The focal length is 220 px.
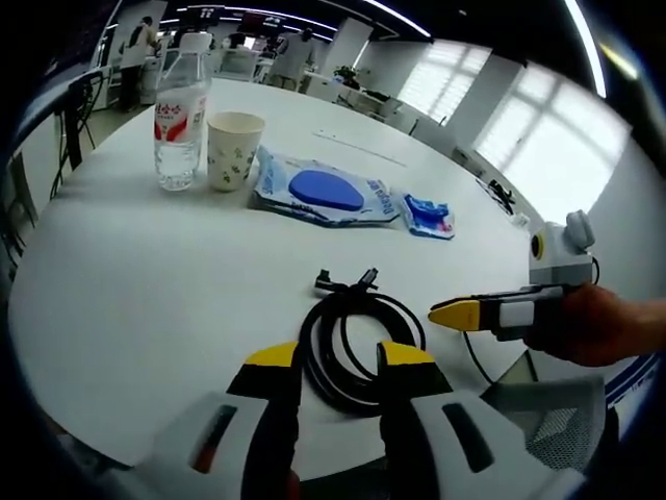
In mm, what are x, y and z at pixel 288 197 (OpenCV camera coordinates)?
(-60, -61, 252)

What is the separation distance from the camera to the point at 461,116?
8.287 ft

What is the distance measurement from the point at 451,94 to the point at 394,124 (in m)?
1.23

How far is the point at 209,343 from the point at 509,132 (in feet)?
10.58

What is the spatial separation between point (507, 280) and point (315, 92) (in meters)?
3.25

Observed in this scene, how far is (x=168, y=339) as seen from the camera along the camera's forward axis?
0.365ft

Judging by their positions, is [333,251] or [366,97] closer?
[333,251]

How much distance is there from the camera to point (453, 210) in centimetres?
52.3

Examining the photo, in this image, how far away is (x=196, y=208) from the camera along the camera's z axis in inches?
7.73

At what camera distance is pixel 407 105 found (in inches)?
138.89

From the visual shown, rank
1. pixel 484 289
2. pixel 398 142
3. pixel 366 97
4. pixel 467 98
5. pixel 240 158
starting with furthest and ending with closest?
pixel 366 97 → pixel 467 98 → pixel 398 142 → pixel 484 289 → pixel 240 158

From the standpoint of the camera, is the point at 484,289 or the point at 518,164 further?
the point at 518,164

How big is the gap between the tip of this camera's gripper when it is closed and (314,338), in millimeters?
50

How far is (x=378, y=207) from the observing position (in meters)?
0.32

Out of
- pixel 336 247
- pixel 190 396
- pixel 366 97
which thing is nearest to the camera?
pixel 190 396

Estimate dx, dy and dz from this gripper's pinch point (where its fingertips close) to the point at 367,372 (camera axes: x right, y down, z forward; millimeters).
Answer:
(25, 48, 29)

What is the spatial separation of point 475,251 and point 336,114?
0.70m

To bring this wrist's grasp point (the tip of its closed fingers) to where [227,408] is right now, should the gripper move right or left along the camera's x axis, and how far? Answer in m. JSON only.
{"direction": "left", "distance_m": 0.034}

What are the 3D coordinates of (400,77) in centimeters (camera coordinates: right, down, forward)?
(137.3, -385.6, 371.6)

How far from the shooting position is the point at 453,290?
28.8cm

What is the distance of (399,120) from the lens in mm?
3044

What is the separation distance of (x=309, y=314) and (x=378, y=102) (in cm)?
379.6

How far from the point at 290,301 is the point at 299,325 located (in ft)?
0.07

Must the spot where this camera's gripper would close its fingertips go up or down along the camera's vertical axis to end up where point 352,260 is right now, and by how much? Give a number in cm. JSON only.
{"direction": "up", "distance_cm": 3.7}

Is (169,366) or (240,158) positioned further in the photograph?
(240,158)

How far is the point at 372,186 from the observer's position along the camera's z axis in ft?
1.17

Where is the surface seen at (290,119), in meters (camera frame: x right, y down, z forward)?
(-0.129, -0.343, 0.503)
